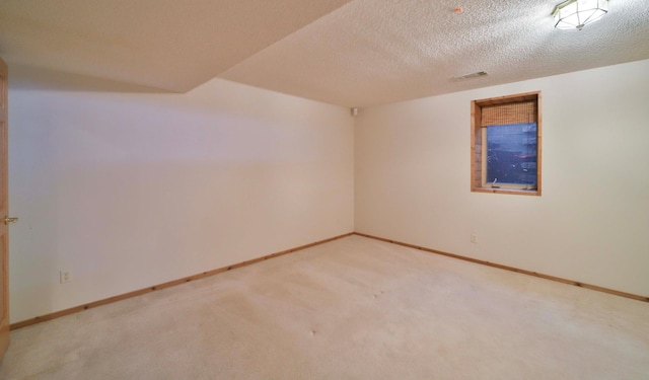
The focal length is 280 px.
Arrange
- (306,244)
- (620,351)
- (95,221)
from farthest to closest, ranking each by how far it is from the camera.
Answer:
1. (306,244)
2. (95,221)
3. (620,351)

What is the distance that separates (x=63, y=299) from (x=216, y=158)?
1.91 meters

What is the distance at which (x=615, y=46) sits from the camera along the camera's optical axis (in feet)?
7.94

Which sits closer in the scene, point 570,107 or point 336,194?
point 570,107

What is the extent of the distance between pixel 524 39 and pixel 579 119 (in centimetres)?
146

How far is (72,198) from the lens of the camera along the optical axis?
252cm

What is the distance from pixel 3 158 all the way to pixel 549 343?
4.06 meters

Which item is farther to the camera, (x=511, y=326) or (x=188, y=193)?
(x=188, y=193)

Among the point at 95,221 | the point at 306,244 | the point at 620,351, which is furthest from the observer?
the point at 306,244

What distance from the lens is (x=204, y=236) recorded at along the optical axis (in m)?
3.36

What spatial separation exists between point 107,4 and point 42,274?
2.35 m

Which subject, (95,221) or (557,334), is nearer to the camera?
(557,334)

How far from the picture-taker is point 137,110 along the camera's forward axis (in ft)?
9.25

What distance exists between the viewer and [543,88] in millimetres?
3260

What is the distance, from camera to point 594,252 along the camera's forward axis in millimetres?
3018

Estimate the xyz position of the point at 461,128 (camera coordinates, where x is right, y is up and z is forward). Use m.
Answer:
(1.90, 0.86, 3.90)

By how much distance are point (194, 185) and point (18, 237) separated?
144 centimetres

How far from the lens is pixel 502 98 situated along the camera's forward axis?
3559 millimetres

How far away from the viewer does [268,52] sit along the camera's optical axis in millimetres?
2553

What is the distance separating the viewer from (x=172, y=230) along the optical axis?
3.11m

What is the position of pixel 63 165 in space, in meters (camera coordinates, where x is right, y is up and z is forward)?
(-2.29, 0.21, 2.47)

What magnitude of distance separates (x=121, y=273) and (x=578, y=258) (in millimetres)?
4819

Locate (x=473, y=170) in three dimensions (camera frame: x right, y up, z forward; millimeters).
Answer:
(2026, 263, 3846)
